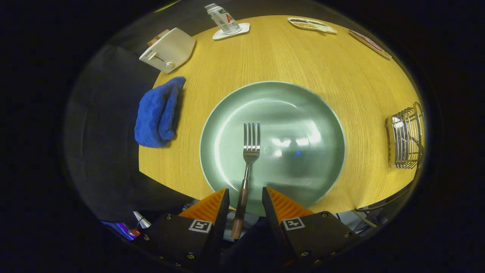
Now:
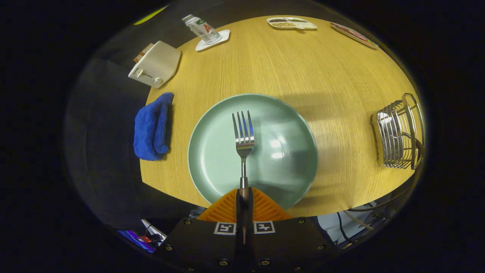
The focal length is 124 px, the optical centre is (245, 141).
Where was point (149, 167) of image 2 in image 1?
[148, 155]
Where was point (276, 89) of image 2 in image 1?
[301, 82]
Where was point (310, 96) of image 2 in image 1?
[335, 93]
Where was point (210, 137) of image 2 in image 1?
[227, 125]
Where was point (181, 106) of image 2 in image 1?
[194, 91]
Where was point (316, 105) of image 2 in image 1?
[340, 102]
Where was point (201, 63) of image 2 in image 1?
[219, 50]
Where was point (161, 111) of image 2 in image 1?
[171, 94]
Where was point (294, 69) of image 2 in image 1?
[319, 66]
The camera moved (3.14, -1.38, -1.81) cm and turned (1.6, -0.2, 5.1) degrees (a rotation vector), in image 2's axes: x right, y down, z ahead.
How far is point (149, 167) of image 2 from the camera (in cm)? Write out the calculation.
Match in image 1: (148, 155)
Lens distortion: too large to triangulate
Depth by eye ≈ 32.1 cm
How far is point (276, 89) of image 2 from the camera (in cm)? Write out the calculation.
Match in image 1: (301, 82)
Lens distortion: too large to triangulate
Depth by eye ≈ 19.0 cm
